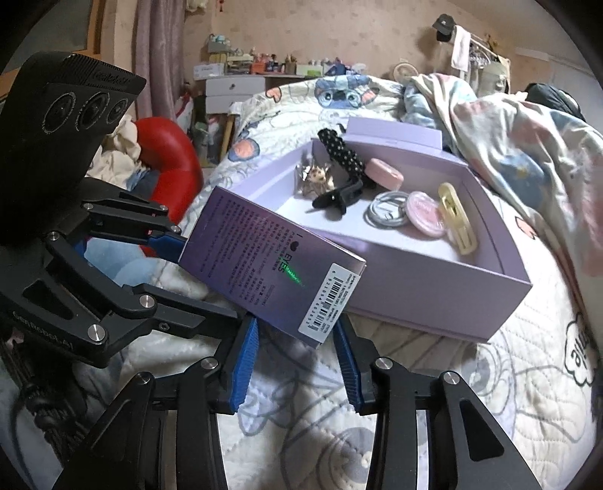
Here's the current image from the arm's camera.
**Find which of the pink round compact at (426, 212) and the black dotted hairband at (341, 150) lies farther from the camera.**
the black dotted hairband

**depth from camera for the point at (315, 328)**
10.6 cm

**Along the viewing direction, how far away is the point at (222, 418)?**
10.2 cm

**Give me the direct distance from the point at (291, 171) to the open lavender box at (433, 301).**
21.0 cm

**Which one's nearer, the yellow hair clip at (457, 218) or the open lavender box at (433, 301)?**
the open lavender box

